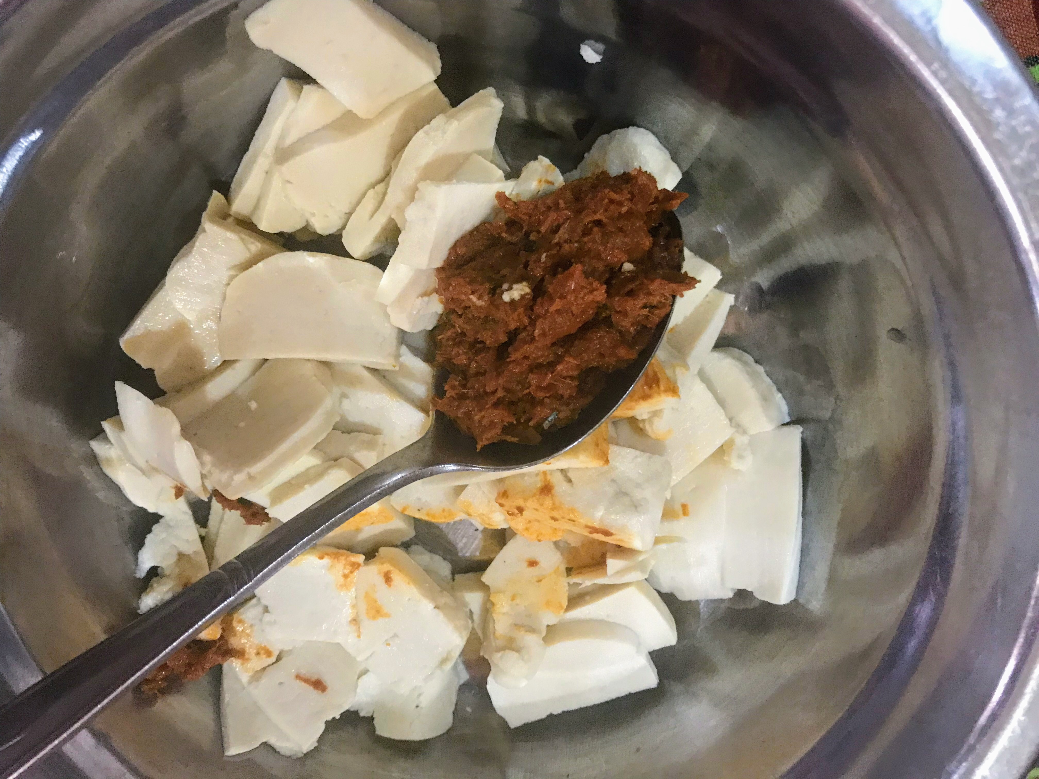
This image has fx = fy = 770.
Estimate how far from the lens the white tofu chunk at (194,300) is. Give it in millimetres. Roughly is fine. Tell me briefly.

From the viewpoint of this photo, the white tofu chunk at (194,300) is 148mm away.

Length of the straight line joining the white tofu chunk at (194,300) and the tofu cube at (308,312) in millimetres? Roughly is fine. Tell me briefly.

Going straight from the white tofu chunk at (194,300) to the tofu cube at (308,312) covers 22mm.

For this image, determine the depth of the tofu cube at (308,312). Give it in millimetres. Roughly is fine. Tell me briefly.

The depth of the tofu cube at (308,312) is 147mm.

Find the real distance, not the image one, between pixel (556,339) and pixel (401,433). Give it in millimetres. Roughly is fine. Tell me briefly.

The distance of pixel (556,339) from pixel (401,433) is about 43mm.

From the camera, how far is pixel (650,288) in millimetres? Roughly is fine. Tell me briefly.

From the viewpoint of this photo, pixel (650,288) is 127mm away.

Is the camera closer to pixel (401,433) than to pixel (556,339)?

no

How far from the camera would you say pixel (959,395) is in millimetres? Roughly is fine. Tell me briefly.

The camera sees pixel (959,395) at a depth of 126mm.

